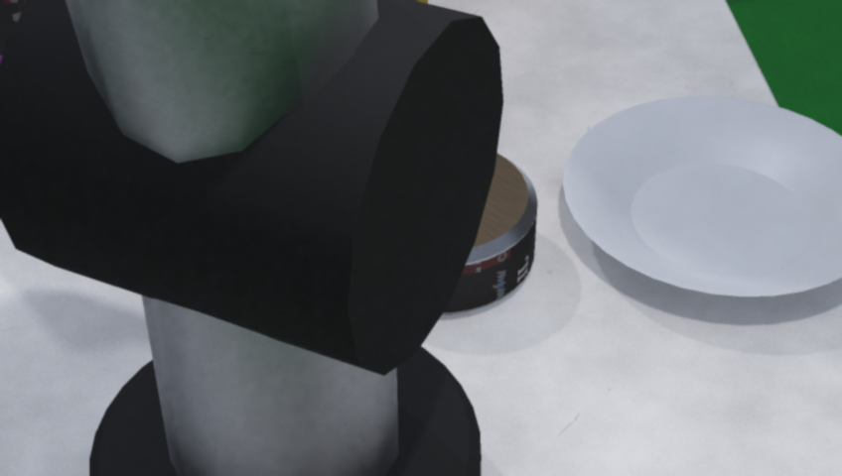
From the camera's viewpoint, is the surface at (135, 212) closer in than the plate at (713, 194)? Format: JSON
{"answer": true}
So how far away from us is the surface at (743, 239) in this picture in cm? Round it. Format: JSON
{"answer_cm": 64}
What's the additional depth of the surface at (95, 404) compared with the surface at (282, 261) in cm? Round it. Format: JSON
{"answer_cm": 20}
Which object has the greater depth, the surface at (57, 185) or the surface at (335, 451)? Format: JSON
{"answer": "surface at (335, 451)"}
